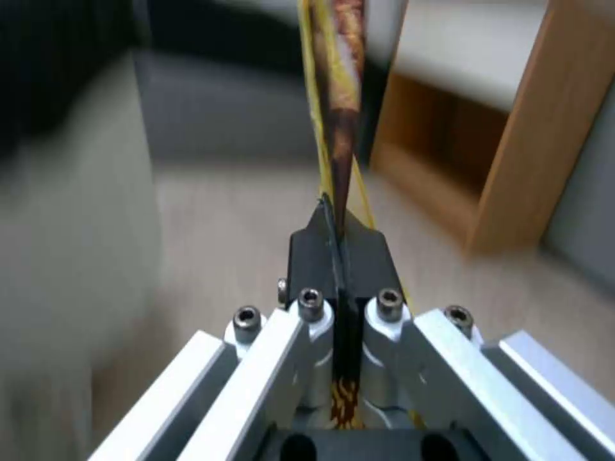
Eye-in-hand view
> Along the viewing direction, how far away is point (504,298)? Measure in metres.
0.632
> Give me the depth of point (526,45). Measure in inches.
23.4
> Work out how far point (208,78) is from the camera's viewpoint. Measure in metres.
0.736
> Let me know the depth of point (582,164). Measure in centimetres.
77.6
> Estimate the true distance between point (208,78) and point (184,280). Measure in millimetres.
425
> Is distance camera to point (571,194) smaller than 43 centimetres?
Nope.
